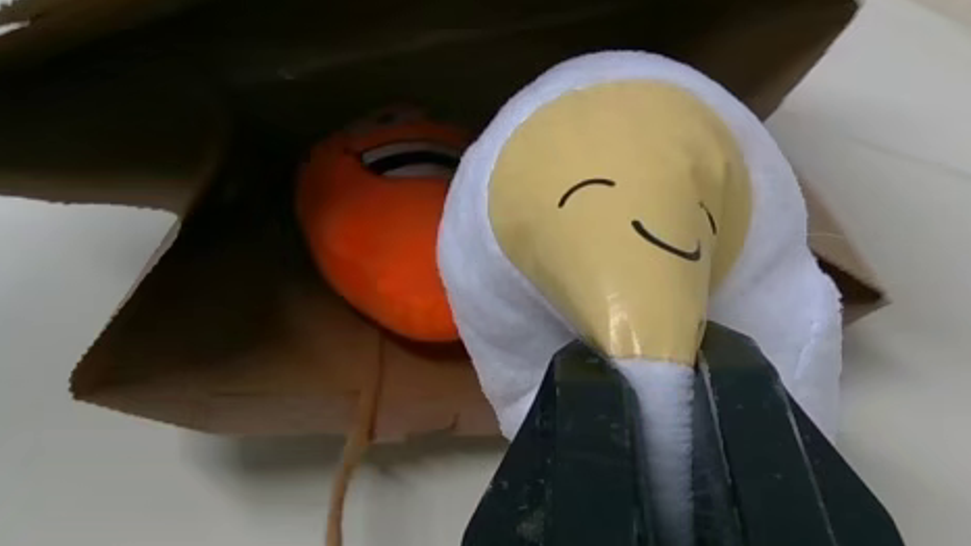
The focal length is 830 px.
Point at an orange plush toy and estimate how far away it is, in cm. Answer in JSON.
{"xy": [390, 221], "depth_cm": 20.1}
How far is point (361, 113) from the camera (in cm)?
22.6
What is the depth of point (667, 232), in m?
0.090
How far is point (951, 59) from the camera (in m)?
0.342
